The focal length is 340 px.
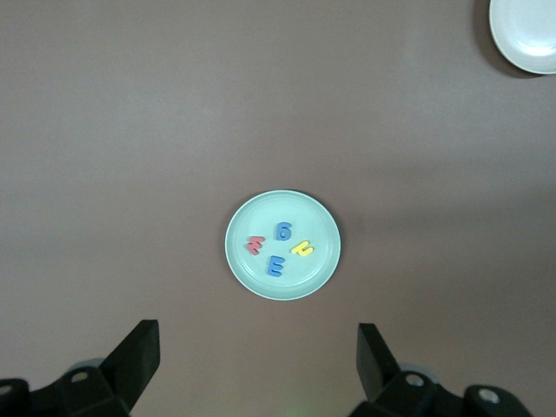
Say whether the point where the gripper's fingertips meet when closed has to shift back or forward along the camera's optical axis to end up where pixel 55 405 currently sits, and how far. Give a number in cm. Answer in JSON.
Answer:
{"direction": "back", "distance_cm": 6.7}

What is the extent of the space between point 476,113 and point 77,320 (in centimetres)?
81.5

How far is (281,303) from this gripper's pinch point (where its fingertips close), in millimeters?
481

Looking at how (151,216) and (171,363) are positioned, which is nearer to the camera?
(151,216)

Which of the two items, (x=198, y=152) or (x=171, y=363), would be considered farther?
(x=171, y=363)

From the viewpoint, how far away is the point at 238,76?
54.9cm

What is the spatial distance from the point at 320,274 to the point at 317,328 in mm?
117

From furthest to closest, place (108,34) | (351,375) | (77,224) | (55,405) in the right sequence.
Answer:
(351,375) > (77,224) > (108,34) > (55,405)

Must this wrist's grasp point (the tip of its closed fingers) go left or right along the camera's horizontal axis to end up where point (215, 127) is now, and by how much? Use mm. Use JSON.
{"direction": "left", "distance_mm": 100}

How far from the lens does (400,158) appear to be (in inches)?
22.62

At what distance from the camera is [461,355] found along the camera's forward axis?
25.56 inches

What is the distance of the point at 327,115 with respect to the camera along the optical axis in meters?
0.561

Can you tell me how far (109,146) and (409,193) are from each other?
526mm

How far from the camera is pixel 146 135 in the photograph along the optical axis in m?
0.571

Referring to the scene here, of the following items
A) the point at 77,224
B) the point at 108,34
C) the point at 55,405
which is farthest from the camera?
the point at 77,224

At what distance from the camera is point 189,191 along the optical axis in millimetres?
590

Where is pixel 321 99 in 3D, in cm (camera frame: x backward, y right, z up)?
(-55.6, 6.8, 18.6)

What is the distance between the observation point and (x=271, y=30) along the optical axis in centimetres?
53.5

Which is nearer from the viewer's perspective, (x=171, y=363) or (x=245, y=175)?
(x=245, y=175)

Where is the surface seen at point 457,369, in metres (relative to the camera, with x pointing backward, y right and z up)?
(-0.655, 0.347, -0.309)

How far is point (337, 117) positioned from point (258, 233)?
24.0cm

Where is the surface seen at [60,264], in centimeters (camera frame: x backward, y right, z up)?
(-62.2, -41.0, -9.8)

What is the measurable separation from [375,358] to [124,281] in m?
0.608

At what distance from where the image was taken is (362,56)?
0.541 meters

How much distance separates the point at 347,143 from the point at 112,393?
53.0 centimetres

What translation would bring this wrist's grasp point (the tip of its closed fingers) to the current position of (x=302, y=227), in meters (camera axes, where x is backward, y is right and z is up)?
(-0.432, 0.049, 0.036)

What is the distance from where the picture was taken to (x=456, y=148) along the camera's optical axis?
1.872 ft
